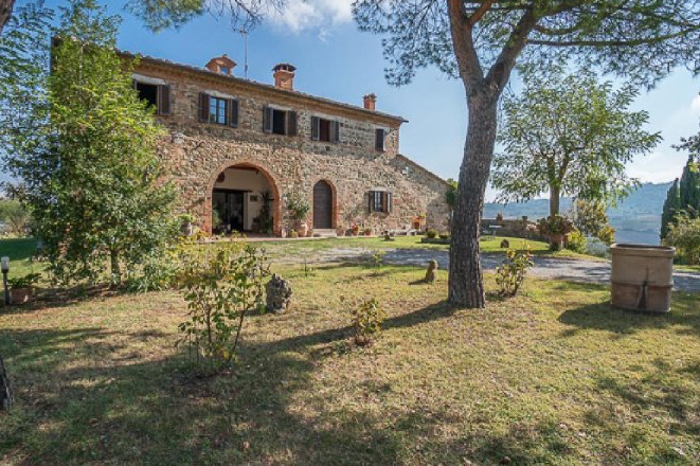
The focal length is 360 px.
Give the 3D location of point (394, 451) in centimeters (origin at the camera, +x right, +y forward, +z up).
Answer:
(25, 215, -126)

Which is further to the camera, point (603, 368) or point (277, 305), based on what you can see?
point (277, 305)

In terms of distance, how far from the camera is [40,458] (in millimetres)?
1893

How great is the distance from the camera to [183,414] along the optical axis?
93.6 inches

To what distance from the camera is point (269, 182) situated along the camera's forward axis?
16.5 meters

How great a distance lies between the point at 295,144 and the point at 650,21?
42.6 ft

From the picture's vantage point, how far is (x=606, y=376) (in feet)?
10.6

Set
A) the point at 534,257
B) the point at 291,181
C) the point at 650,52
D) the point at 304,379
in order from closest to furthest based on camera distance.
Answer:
the point at 304,379
the point at 650,52
the point at 534,257
the point at 291,181

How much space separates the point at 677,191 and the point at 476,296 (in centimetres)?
3357

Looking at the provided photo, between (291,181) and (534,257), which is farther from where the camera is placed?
(291,181)

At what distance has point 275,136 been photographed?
620 inches

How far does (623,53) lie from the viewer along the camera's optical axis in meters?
6.18

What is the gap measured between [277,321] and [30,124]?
15.9ft

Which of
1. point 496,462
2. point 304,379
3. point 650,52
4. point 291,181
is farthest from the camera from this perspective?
point 291,181

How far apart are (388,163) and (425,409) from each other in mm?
17919

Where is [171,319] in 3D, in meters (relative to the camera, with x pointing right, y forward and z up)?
(-2.20, 4.37, -1.05)

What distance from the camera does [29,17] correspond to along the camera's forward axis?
5.16m

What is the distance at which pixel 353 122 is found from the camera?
18.4m

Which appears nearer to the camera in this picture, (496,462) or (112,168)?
(496,462)

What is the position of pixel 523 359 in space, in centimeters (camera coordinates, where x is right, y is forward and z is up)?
(161, 352, -118)

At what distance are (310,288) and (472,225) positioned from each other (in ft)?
9.03

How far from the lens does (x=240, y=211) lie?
1791 centimetres

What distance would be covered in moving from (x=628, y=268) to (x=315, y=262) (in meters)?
5.95
